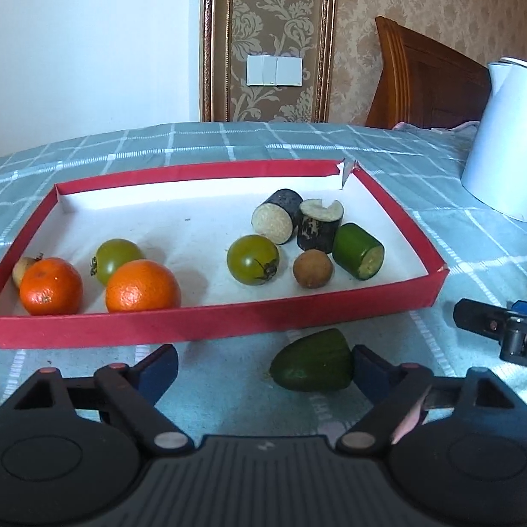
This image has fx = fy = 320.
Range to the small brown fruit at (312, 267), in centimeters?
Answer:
20.7 centimeters, roughly.
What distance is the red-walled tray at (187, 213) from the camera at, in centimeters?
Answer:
Close to 28.4 centimeters.
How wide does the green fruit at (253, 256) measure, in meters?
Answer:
It's about 0.033 meters across.
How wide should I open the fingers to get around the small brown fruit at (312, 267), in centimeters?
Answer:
I'd estimate 2.6 centimeters.
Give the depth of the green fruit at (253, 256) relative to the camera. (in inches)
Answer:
That's 7.9 inches.
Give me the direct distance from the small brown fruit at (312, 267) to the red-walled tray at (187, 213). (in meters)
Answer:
The distance is about 0.138 meters.
